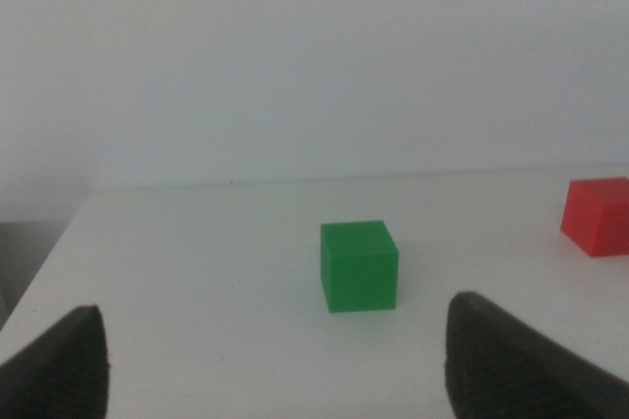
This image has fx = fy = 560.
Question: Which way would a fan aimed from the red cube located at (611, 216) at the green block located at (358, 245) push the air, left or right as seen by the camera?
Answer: Left.

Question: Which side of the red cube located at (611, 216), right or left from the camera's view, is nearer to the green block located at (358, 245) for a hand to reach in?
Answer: Left.

